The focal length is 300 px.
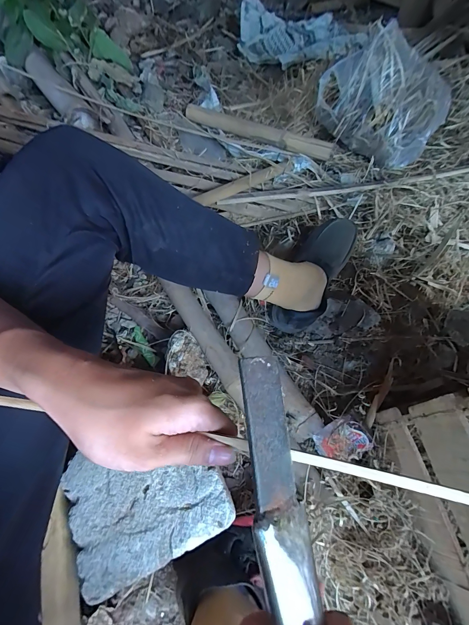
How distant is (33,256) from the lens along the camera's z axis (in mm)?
293

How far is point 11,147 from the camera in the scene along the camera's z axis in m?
0.675

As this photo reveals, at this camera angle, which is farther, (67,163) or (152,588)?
(152,588)

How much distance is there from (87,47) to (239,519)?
3.959 ft

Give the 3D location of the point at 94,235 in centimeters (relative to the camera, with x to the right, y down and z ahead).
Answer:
(-15.4, -8.5, 32.5)

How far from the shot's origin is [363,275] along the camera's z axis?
66.3 centimetres

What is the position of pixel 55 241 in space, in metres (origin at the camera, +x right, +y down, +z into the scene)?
(-0.182, -0.072, 0.300)

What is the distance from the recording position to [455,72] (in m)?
0.870

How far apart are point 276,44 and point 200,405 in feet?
4.427

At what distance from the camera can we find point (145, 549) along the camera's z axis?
0.362m

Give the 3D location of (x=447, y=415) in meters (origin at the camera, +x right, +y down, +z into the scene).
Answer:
(0.251, 0.121, 0.348)

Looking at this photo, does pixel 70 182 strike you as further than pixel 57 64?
No

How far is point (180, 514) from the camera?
38.0 centimetres

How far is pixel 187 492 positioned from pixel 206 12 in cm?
161.6

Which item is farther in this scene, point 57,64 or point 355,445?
point 57,64

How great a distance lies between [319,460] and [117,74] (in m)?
1.090

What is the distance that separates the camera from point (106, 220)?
13.30 inches

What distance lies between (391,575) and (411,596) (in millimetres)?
28

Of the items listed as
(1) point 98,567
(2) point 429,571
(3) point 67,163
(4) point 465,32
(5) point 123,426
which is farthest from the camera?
(4) point 465,32

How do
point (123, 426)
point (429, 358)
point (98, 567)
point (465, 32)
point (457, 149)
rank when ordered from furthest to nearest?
point (465, 32) → point (457, 149) → point (429, 358) → point (98, 567) → point (123, 426)

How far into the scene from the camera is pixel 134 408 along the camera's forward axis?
0.608 feet

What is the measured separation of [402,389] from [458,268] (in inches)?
12.80

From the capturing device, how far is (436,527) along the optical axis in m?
0.402
